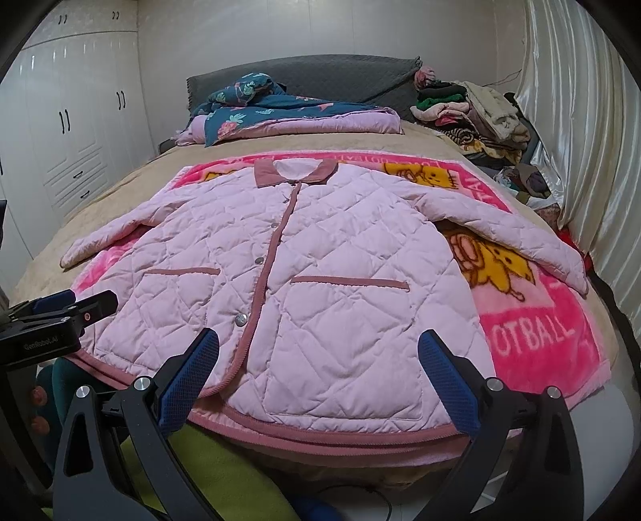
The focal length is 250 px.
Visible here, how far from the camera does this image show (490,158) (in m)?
1.344

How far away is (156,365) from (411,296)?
0.870 ft

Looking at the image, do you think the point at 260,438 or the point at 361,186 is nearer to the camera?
the point at 260,438

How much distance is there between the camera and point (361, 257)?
0.291 metres

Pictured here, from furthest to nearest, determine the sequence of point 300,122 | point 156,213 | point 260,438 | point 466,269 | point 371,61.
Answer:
point 371,61 > point 300,122 > point 156,213 > point 466,269 > point 260,438

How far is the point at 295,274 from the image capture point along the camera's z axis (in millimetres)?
271

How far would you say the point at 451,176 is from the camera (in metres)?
0.600

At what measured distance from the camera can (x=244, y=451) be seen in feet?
0.608

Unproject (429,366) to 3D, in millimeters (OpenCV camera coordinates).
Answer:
(48, 45, 93)

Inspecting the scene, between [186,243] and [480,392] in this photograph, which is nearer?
[480,392]

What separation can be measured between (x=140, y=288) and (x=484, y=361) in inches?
15.75

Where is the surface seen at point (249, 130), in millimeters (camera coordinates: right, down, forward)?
(-402, -769, 1239)

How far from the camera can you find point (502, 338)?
0.217 meters

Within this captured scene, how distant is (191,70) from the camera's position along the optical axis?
5.480 feet

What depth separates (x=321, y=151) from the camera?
832 millimetres

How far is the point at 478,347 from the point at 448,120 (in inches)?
68.18

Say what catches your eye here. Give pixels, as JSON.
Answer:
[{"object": "curtain", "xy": [580, 120]}]

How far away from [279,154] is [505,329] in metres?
0.834
